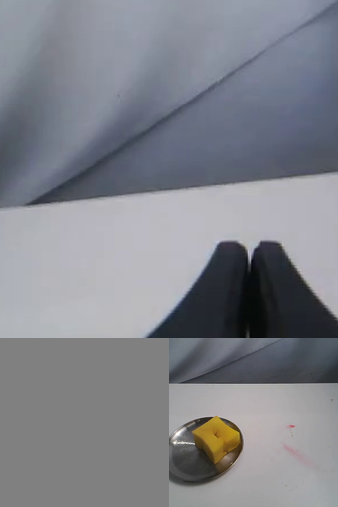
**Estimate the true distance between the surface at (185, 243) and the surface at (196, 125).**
249 mm

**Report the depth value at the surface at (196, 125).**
803 mm

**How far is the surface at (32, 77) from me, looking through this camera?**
803 mm

